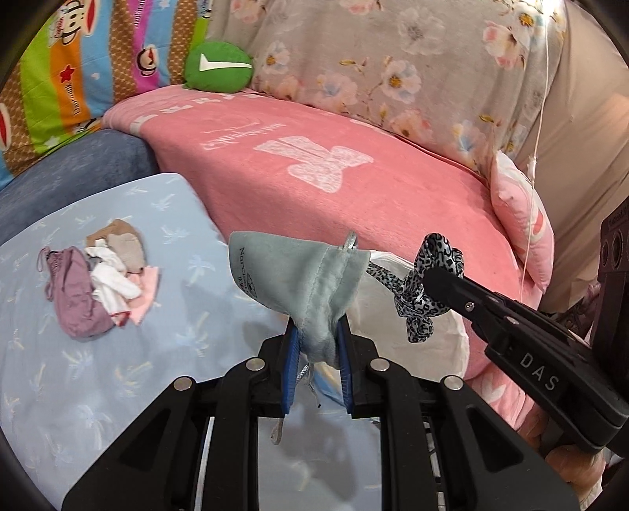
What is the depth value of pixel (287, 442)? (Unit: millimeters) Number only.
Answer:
176
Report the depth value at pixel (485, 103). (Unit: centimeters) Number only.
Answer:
59.0
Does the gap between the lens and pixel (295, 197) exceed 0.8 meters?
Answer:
nope
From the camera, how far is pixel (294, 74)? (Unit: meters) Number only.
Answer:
0.850
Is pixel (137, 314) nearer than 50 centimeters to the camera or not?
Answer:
yep
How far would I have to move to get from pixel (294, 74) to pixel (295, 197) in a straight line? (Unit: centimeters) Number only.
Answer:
84.1
